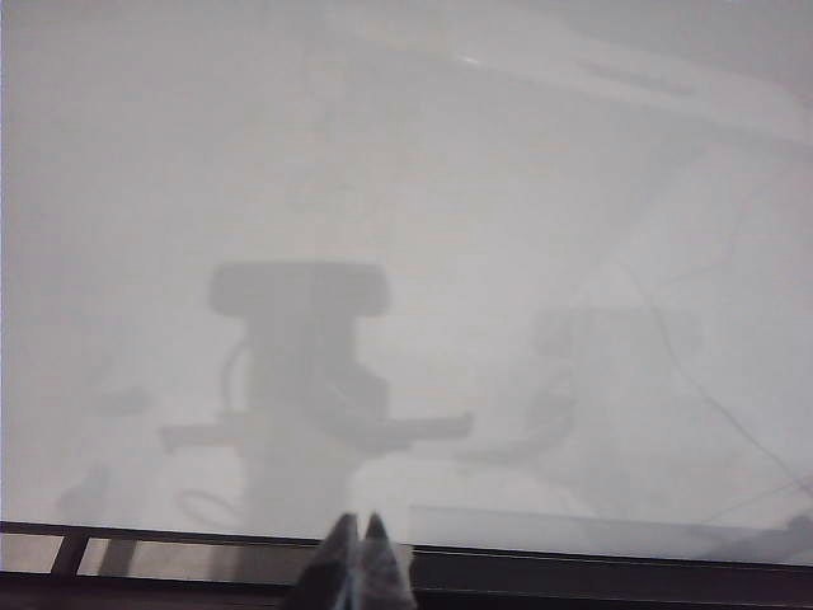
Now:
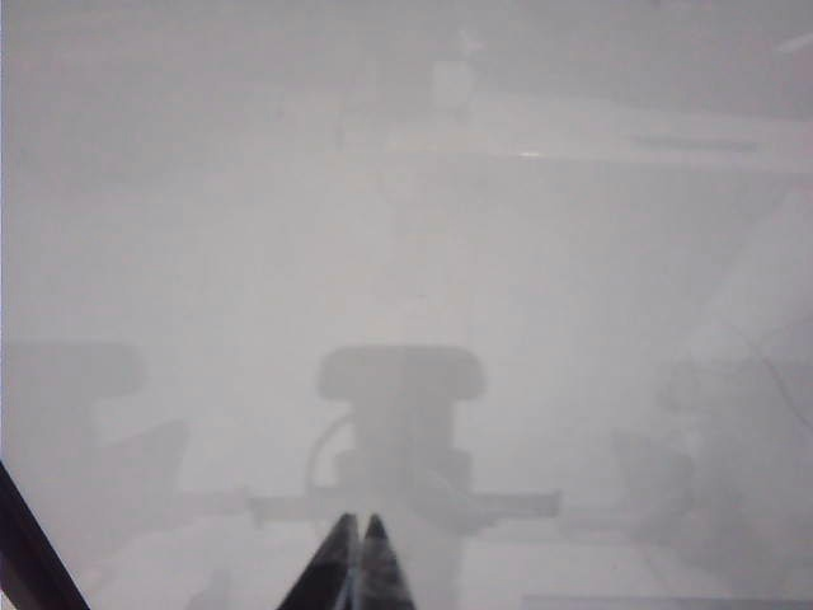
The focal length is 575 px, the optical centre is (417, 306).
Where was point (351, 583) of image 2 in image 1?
on the gripper
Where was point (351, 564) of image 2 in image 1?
on the gripper
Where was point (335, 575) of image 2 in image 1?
on the gripper
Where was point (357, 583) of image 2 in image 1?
on the gripper
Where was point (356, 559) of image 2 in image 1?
on the gripper
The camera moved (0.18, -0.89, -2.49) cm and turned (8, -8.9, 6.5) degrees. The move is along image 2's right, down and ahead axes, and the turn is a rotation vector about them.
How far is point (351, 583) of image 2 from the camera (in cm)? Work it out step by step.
In image 1: it moves with the camera, so can't triangulate
Estimated depth ≈ 8.1 cm
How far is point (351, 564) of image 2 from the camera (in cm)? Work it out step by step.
In image 1: it moves with the camera, so can't triangulate
Estimated depth ≈ 8.4 cm
